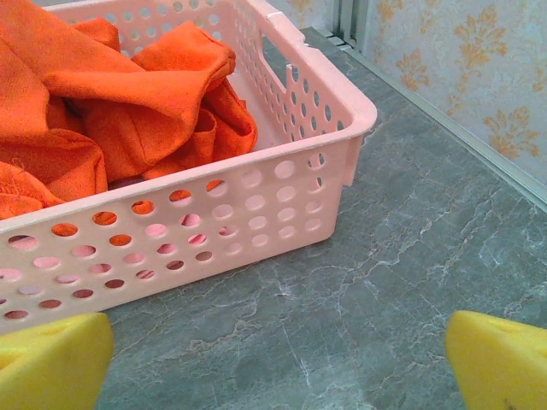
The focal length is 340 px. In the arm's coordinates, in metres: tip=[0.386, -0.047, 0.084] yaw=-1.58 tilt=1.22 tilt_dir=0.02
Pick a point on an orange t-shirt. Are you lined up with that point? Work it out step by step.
Orange t-shirt: at (111, 102)
Going straight down, the gripper lands at: (291, 395)
Offset right in the picture ~ -0.101 m
Offset up in the picture ~ 0.144 m
Picture right, in the arm's axes = (cos(yaw), sin(yaw)) = (cos(-1.58), sin(-1.58)) = (-0.009, -1.000)
Picture up, in the arm's axes = (-sin(yaw), cos(yaw)) = (1.000, -0.009)
Move = offset right * picture right + offset up * picture up = -0.101 * (-0.009, -1.000) + 0.144 * (1.000, -0.009) = (0.145, 0.100) m
Goal = tip + move = (0.386, -0.047) + (0.145, 0.100) = (0.531, 0.053) m
Length of the move = sqrt(0.145**2 + 0.100**2) = 0.176 m
Lined up (within 0.02 m)? 0.176 >= 0.02, so no
